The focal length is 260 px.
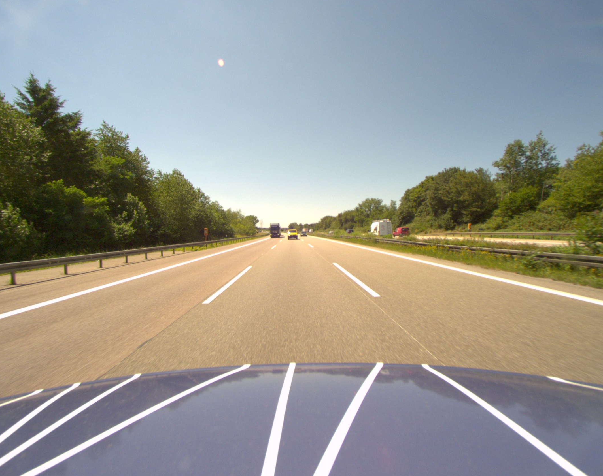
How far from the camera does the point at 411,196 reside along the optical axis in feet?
233

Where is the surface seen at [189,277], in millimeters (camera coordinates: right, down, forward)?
(-4298, 1519, 9707)

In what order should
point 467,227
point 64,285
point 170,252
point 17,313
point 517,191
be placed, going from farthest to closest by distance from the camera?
point 467,227, point 517,191, point 170,252, point 64,285, point 17,313

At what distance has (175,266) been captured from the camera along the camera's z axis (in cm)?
1329

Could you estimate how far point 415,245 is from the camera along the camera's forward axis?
56.7 feet

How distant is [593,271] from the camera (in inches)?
286

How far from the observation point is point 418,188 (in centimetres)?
7138

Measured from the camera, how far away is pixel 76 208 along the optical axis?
19134mm

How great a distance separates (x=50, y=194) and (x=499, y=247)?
26.4 metres

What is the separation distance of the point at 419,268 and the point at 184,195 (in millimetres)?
30559

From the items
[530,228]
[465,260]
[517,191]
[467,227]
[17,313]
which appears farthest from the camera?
[467,227]

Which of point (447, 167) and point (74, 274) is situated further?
point (447, 167)

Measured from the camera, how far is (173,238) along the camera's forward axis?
3104 cm

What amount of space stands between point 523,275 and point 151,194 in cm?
3358

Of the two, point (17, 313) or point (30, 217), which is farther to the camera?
point (30, 217)

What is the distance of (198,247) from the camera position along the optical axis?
95.6ft

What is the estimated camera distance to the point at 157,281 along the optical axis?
9.10 metres

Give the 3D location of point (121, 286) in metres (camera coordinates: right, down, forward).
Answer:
(-6.25, 1.67, 8.73)

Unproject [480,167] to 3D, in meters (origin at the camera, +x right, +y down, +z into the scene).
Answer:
(30.82, -12.19, 45.58)

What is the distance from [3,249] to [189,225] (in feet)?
80.8

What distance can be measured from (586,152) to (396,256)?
3085cm

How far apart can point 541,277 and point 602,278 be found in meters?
1.17

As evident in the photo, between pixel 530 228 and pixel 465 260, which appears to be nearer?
pixel 465 260
